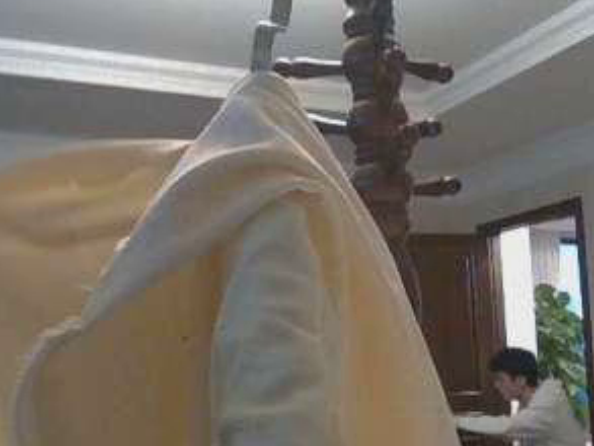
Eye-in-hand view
farther from camera: the point at (378, 189) or the point at (155, 65)? Format: JSON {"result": "point at (155, 65)"}
Tell me how far into the scene the point at (475, 424) sits, measured from the camera. Use cm. Format: JSON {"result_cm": 384}
The point at (509, 134) and the point at (71, 1): which is further from the camera? Format: JSON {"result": "point at (509, 134)"}
